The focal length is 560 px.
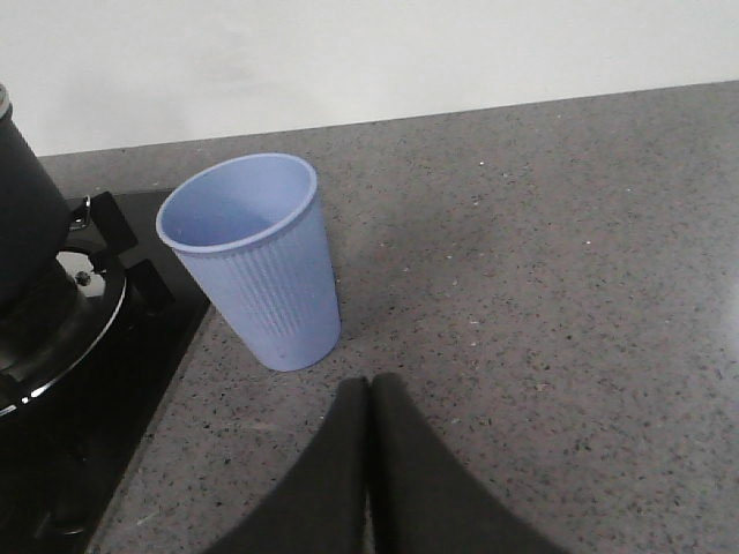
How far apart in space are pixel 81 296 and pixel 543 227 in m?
0.326

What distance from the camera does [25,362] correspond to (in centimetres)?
35.8

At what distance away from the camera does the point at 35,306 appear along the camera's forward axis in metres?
0.367

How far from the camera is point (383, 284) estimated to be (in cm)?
37.3

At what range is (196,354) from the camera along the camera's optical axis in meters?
0.359

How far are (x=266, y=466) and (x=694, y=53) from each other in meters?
0.450

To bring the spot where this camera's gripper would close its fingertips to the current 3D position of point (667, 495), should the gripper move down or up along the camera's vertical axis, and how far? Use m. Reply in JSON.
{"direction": "down", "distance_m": 0.066}

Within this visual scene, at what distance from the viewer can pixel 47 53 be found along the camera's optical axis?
552 mm

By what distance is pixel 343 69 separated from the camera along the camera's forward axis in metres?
0.517

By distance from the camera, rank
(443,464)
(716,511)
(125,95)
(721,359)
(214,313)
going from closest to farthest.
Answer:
(443,464) → (716,511) → (721,359) → (214,313) → (125,95)

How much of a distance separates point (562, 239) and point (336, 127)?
265 millimetres

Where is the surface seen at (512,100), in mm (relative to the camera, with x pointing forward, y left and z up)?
(512, -125, 148)

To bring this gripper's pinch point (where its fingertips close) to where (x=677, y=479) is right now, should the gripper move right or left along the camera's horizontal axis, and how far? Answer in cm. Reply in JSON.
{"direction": "right", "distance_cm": 13.0}

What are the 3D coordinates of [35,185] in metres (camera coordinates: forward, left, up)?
(0.345, 0.205, 0.048)

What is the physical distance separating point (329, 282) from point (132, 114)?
38.9cm

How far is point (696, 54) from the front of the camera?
0.461 meters

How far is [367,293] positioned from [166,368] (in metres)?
0.132

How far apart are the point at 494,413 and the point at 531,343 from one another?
0.050 meters

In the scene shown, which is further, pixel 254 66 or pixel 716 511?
pixel 254 66

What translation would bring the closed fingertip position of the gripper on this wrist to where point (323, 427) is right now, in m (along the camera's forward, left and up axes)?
(-0.026, 0.009, 0.006)

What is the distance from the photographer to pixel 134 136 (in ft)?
1.980

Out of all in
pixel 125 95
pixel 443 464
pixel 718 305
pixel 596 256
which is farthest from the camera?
pixel 125 95

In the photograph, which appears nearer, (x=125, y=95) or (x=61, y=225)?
(x=61, y=225)

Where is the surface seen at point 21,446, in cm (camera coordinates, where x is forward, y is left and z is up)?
(32.5, 20.1, -10.3)

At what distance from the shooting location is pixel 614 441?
0.263m

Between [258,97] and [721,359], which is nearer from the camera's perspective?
[721,359]

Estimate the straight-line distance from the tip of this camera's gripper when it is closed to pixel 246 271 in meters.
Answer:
0.162
